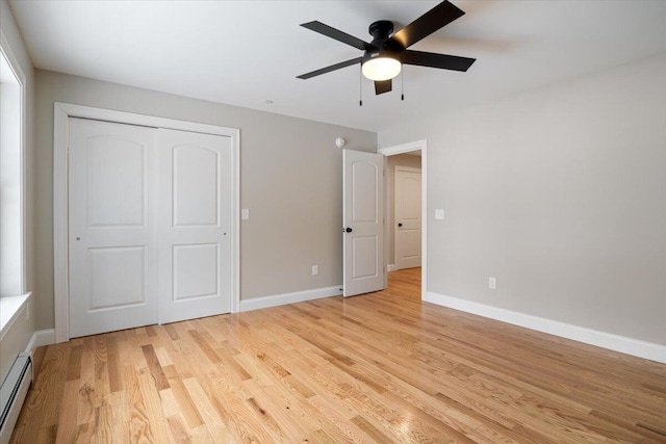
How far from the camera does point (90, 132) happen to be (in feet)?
9.98

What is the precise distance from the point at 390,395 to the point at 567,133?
2.84 m

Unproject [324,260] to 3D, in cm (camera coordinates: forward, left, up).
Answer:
(454, 12, -54)

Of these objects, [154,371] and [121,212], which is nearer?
[154,371]

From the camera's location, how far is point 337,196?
467 cm

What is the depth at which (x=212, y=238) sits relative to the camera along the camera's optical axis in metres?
3.67

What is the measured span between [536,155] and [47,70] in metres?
4.62

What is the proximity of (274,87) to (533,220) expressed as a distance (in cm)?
295

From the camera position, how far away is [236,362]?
99.1 inches

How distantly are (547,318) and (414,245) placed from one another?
3.95 metres

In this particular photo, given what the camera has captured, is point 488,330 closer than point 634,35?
No

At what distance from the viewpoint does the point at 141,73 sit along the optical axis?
114 inches

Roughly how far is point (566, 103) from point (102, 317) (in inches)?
190

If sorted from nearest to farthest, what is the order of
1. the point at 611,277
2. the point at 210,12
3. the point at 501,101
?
the point at 210,12
the point at 611,277
the point at 501,101

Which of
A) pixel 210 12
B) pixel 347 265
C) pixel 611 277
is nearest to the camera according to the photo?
pixel 210 12

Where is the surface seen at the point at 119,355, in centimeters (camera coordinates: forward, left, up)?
(263, 173, -108)

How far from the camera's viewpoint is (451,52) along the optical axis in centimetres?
255

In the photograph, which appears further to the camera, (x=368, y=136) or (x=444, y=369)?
(x=368, y=136)

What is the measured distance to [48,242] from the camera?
284cm

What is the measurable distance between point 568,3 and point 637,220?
184 cm

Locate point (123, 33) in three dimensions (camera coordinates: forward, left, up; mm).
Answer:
(2271, 1468, 1319)

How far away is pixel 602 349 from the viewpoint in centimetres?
277

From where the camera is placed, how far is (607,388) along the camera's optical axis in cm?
215
